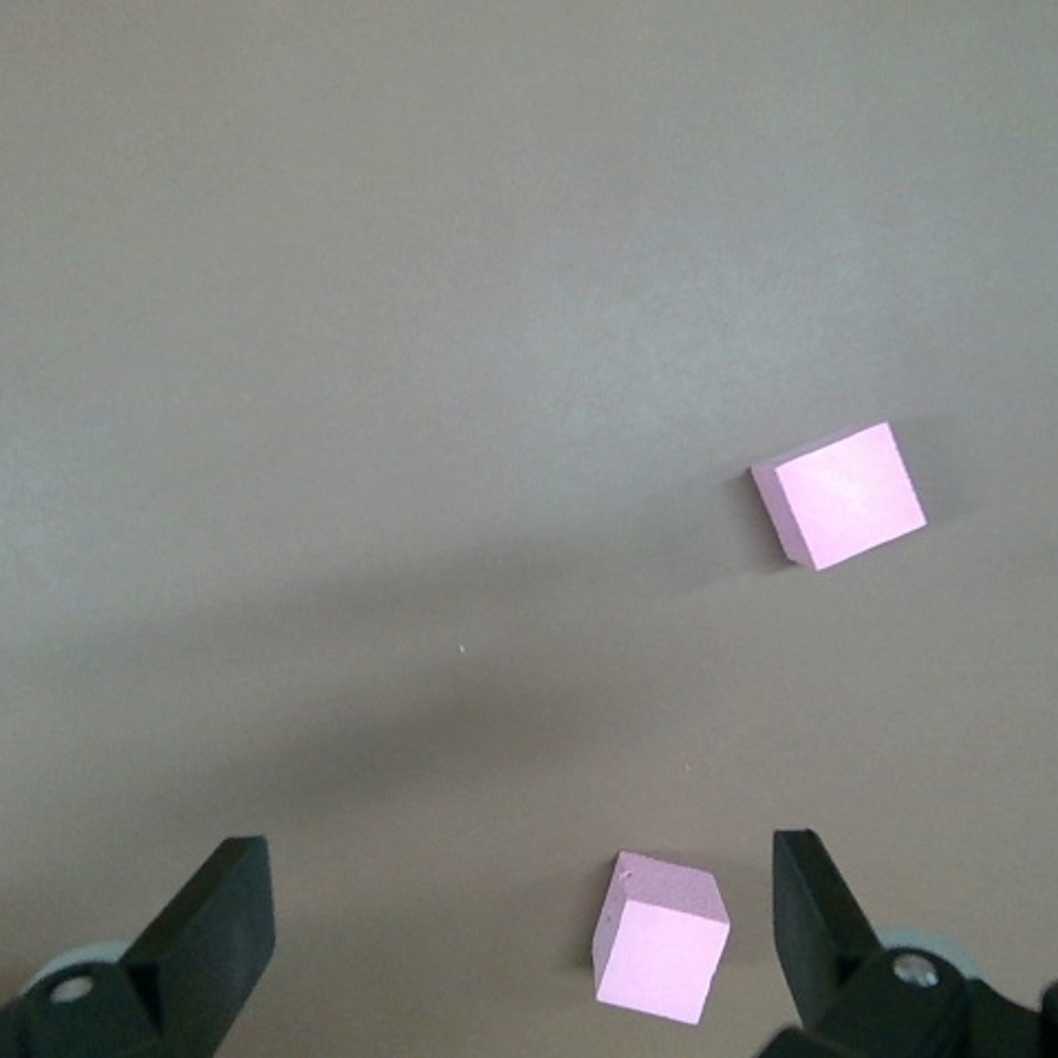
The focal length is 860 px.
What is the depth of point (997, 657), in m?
0.51
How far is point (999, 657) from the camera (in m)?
0.51
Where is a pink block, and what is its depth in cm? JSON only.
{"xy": [664, 937], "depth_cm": 46.1}
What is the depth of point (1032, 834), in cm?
52.2
